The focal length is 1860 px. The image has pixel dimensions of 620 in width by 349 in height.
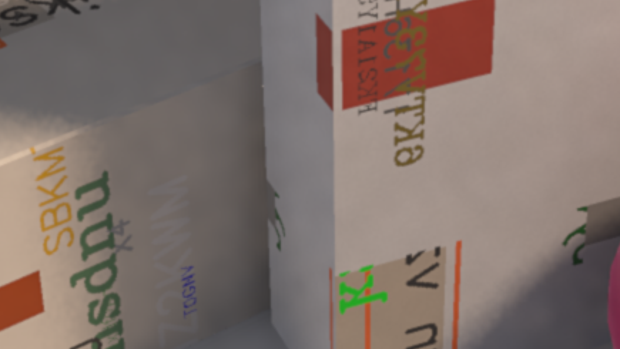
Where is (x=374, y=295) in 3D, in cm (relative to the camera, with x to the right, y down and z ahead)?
(1.4, 2.6, 39.7)

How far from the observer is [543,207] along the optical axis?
1.323 feet

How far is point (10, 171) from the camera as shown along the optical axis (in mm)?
378

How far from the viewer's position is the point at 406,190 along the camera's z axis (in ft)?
1.263

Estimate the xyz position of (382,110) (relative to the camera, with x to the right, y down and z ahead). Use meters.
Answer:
(0.014, -0.013, 0.371)

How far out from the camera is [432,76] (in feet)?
1.219

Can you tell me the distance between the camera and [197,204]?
41.6 cm

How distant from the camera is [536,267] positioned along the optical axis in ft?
1.352

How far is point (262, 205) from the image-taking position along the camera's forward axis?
16.88 inches

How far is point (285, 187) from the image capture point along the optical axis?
407mm

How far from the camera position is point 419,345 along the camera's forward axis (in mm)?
411
